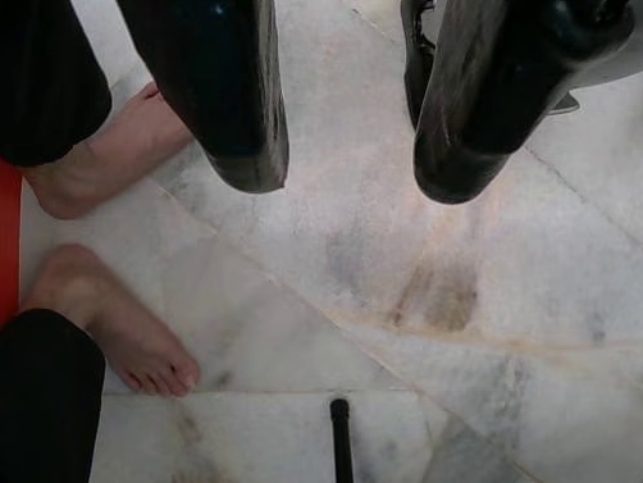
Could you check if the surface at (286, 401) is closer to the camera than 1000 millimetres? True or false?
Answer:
True.
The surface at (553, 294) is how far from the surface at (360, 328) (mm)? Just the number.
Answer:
248
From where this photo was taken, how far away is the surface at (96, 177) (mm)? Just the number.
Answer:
557
